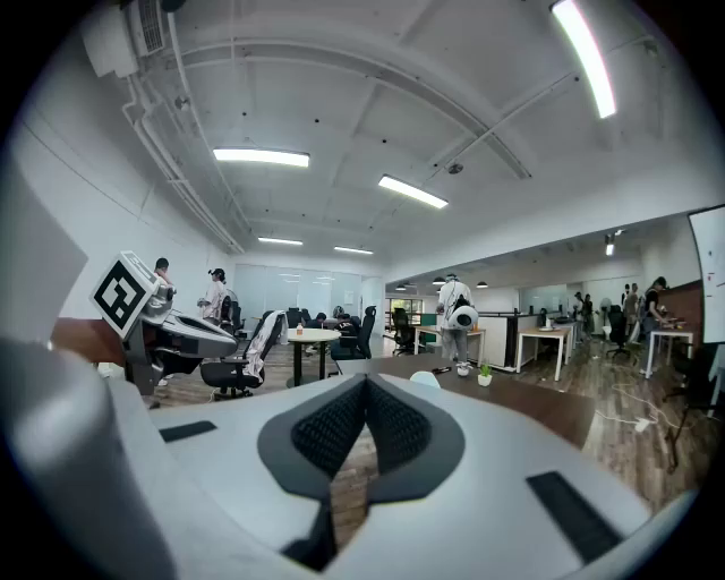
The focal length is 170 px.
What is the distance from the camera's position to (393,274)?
245.35 inches

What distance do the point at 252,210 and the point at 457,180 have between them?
5.262 m

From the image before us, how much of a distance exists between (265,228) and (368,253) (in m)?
3.518

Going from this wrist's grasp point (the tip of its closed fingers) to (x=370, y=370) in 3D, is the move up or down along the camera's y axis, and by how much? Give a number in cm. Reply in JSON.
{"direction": "down", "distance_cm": 42.5}

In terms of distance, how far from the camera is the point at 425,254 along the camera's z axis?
4643 mm

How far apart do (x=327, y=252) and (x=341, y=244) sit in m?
0.583

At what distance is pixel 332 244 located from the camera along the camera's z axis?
6.049m

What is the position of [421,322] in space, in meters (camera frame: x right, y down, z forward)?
(1.500, 0.854, 4.549)

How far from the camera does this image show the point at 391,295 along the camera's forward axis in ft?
23.299

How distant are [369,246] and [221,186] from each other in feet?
16.281

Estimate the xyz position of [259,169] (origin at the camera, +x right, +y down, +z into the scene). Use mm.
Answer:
(-2174, -2471, 2691)

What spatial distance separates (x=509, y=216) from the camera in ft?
7.945

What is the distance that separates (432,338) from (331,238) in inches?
181.97

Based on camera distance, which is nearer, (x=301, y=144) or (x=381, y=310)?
(x=301, y=144)

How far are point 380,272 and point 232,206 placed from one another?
523.7 centimetres

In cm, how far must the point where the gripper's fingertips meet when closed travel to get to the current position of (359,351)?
250.0

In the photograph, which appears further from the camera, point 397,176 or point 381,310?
point 381,310

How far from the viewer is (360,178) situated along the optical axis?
10.307ft

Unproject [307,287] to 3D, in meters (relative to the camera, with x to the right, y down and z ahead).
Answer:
(-2.058, -0.142, 5.692)

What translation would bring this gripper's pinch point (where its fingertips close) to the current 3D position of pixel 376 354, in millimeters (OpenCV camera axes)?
(236, 1507, 3997)

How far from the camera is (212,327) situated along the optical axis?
210mm

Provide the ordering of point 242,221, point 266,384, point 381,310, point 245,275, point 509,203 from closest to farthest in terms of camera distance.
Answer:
point 266,384 → point 509,203 → point 242,221 → point 245,275 → point 381,310

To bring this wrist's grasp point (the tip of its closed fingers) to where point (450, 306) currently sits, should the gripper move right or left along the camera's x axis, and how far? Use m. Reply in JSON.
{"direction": "right", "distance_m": 1.149}

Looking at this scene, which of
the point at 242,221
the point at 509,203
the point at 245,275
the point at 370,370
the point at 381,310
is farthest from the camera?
the point at 381,310

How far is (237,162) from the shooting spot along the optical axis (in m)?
2.363

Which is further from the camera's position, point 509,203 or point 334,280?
point 334,280

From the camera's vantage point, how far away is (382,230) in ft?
17.605
